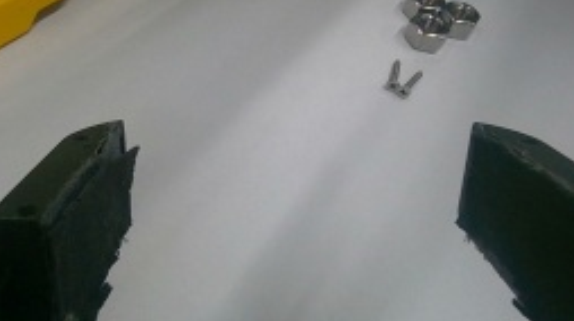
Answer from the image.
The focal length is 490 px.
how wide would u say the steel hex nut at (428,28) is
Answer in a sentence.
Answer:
The breadth of the steel hex nut at (428,28) is about 0.8 in.
